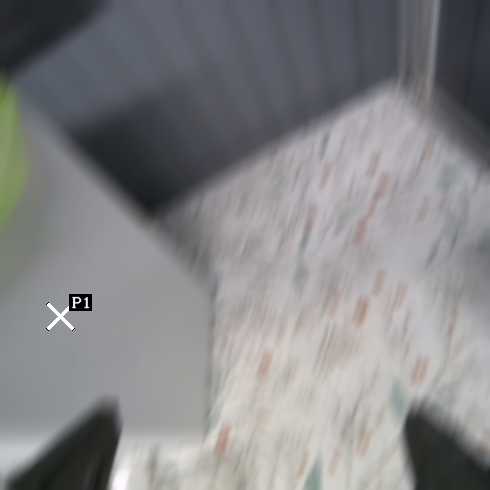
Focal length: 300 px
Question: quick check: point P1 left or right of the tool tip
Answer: Left.

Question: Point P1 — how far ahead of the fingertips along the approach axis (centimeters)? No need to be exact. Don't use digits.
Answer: Ten centimetres.

